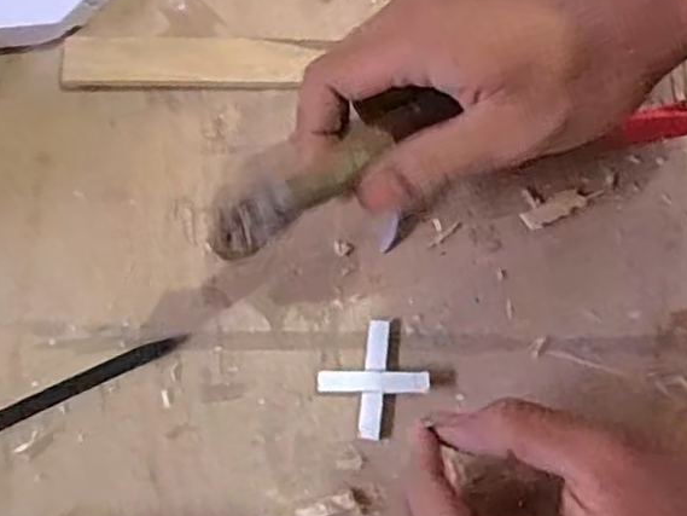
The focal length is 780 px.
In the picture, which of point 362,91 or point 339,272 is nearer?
point 362,91

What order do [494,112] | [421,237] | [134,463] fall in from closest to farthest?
[494,112] < [134,463] < [421,237]

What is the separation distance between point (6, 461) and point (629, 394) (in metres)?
0.269

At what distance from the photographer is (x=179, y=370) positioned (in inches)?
13.67

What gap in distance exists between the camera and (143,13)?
0.402 meters

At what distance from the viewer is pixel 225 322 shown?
354 millimetres

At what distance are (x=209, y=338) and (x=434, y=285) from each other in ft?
0.346

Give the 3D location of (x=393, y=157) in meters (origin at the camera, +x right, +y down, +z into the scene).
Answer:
(0.018, -0.037, 0.291)

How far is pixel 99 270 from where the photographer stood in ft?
1.178

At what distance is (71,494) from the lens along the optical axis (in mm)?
329

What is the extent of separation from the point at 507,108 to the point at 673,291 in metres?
0.146

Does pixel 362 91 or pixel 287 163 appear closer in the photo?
pixel 362 91

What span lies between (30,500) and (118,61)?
0.207m

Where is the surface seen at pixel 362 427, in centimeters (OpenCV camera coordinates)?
(0.8, 7.2, 34.2)

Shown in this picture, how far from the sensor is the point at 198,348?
0.350 m

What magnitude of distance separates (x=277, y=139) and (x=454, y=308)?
11.8 centimetres

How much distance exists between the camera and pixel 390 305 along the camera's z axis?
0.361 metres

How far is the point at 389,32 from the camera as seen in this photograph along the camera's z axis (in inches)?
11.23

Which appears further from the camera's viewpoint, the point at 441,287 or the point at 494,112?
the point at 441,287

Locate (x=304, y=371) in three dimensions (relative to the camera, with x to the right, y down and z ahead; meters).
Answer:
(-0.017, 0.050, 0.351)

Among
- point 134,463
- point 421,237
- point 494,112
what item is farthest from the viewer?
point 421,237

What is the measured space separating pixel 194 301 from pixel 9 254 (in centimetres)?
9.1

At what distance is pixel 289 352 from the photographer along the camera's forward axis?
353 millimetres
